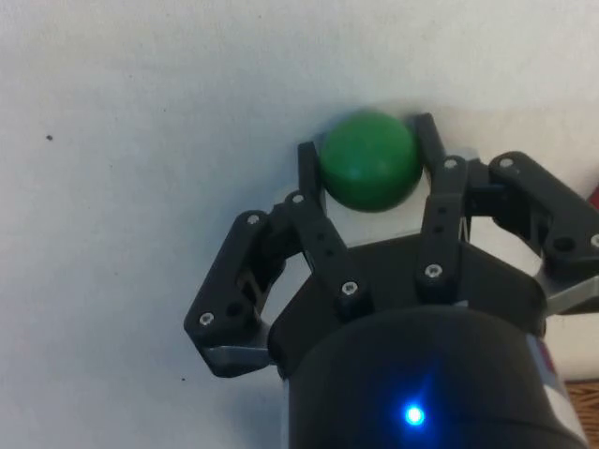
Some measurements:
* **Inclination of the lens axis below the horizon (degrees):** 52
